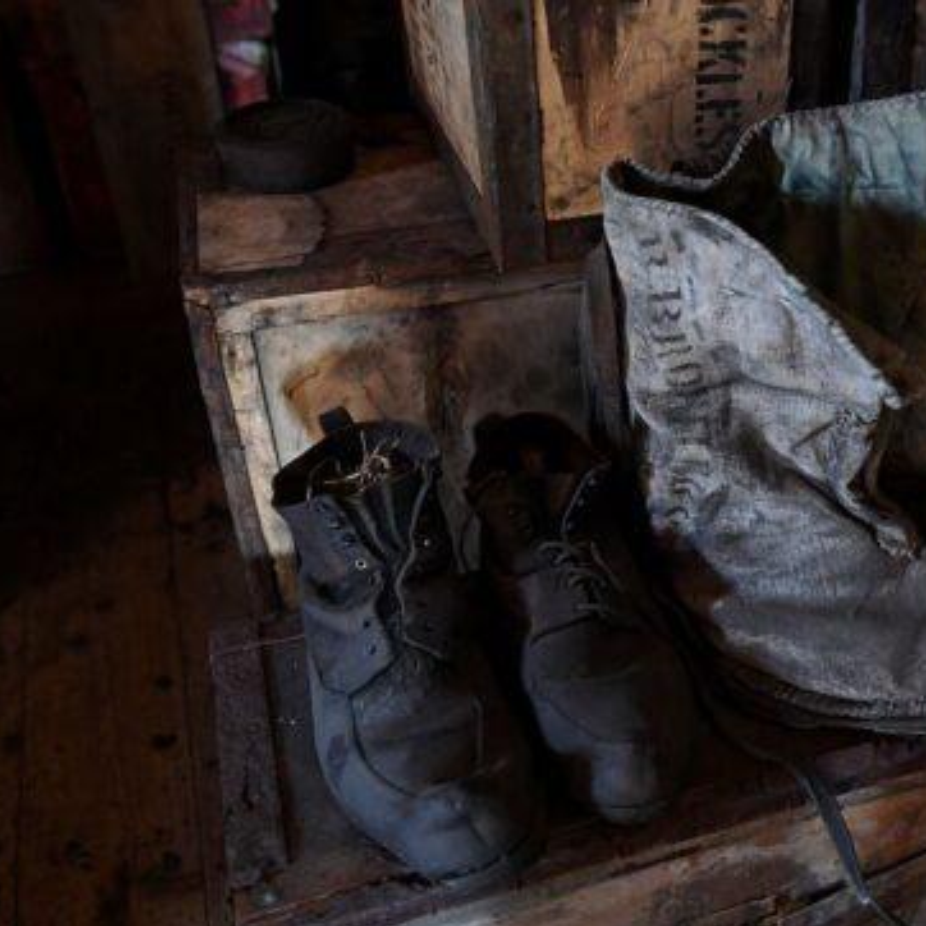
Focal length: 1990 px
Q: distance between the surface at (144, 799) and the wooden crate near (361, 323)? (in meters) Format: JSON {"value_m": 0.62}
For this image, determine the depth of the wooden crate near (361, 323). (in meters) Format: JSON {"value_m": 1.53}
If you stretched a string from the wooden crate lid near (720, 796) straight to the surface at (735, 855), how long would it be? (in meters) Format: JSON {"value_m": 0.06}
